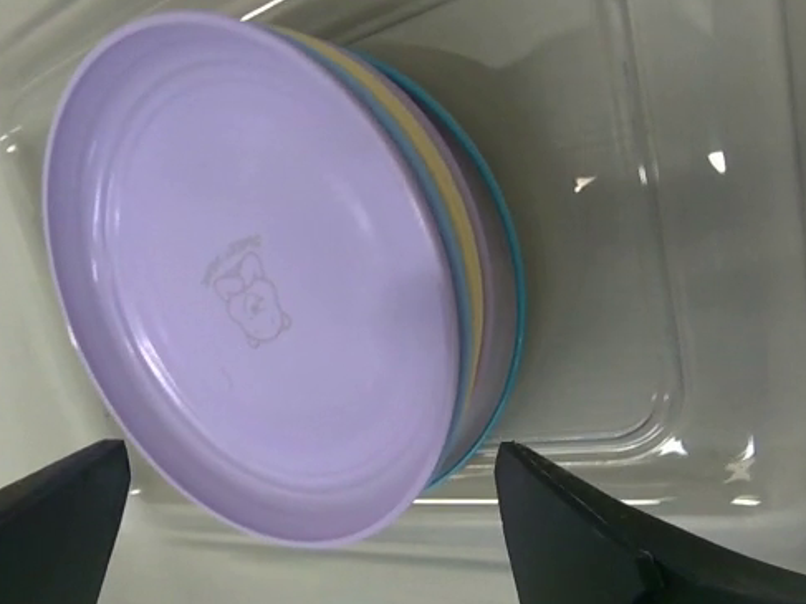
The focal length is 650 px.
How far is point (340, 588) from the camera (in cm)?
36.0
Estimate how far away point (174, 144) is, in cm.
24.2
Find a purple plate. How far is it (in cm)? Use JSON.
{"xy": [250, 267], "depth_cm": 24.9}
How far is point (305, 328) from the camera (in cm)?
24.5
